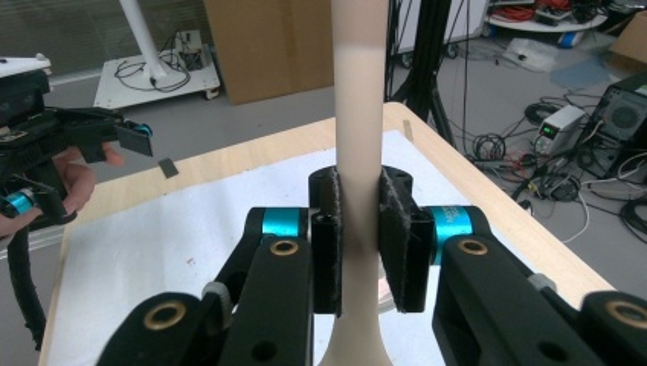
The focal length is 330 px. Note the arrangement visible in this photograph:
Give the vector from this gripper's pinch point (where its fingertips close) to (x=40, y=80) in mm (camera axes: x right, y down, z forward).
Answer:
(-250, -94, 169)

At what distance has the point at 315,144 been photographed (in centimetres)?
57.5

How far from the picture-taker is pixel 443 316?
7.2cm

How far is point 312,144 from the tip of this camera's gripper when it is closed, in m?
0.470

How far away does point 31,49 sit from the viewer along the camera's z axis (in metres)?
1.985

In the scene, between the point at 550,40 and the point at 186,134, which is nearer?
the point at 186,134

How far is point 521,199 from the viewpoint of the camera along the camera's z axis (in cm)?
132.0

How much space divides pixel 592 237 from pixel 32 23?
2970 millimetres

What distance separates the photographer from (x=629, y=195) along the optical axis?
4.327 ft

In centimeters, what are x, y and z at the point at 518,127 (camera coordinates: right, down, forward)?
(100.0, -28.3, 169.4)

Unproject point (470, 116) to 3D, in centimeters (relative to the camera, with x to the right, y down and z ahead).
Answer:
(79.7, -35.6, 178.7)

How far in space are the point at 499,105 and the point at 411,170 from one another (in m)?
1.655

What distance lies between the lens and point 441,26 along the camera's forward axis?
1208mm

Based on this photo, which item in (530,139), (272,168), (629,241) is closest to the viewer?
(272,168)

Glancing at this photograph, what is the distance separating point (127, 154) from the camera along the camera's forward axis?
5.342 feet

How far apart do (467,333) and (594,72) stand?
271.4 cm

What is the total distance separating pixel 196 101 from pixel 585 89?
2294 millimetres

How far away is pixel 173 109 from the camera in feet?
6.223

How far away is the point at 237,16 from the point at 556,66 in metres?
2.011

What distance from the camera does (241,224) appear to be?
43.4 cm

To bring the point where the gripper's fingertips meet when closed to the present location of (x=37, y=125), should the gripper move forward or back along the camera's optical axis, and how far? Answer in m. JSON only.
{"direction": "forward", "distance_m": 0.172}

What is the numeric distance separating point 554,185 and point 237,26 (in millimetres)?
1592

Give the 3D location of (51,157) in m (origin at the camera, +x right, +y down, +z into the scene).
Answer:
(-0.246, -0.022, 0.298)

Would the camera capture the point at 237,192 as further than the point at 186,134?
No

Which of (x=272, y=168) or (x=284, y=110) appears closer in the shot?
(x=272, y=168)

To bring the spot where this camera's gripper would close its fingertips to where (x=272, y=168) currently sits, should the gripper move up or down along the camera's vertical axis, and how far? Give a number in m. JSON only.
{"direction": "up", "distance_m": 0.028}

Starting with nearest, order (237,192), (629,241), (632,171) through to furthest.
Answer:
(237,192) → (629,241) → (632,171)
